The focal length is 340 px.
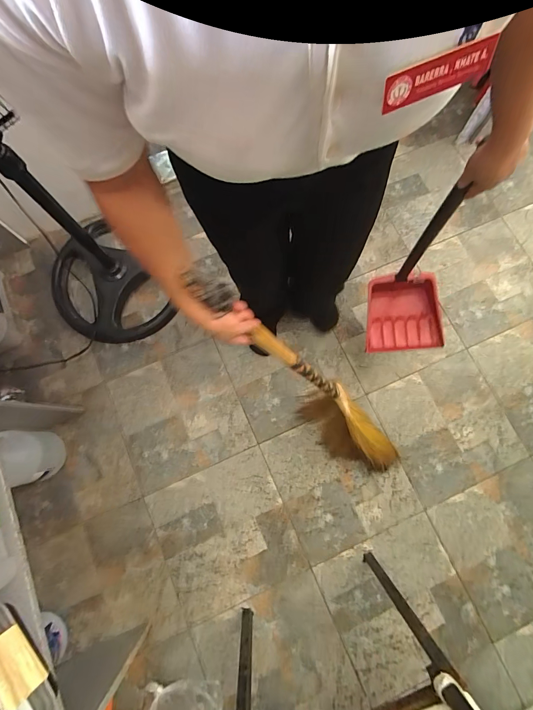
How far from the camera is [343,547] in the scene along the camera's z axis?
108.2 cm

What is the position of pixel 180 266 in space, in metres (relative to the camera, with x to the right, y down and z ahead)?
(-0.113, -0.116, 0.447)

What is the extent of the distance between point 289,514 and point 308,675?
0.449 m

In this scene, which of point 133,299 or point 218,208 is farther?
point 133,299

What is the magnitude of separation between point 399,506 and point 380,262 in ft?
2.867

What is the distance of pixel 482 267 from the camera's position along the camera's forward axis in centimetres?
132.5

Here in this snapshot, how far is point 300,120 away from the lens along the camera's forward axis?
225 millimetres

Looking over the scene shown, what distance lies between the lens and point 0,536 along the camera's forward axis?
2.185 ft

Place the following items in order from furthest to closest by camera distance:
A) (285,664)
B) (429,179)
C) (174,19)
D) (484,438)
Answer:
1. (429,179)
2. (484,438)
3. (285,664)
4. (174,19)

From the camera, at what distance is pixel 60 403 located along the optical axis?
3.871ft

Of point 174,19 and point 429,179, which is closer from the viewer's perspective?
point 174,19

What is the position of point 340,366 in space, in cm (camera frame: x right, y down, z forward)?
(26.2, 4.3, 120.9)

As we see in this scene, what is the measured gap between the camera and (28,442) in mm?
981

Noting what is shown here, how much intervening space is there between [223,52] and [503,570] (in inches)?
57.84

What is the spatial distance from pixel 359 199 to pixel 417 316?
0.579 meters

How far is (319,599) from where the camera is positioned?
105.5 cm

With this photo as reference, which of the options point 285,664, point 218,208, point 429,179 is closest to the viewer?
point 218,208

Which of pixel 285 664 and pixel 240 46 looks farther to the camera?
pixel 285 664

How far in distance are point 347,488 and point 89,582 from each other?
0.877m

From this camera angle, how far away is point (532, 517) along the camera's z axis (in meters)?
1.110

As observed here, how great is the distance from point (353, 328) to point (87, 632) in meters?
1.277

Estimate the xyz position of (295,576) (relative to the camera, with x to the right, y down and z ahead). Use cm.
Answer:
(9.2, 69.3, 106.5)

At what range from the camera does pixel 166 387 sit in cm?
119.6
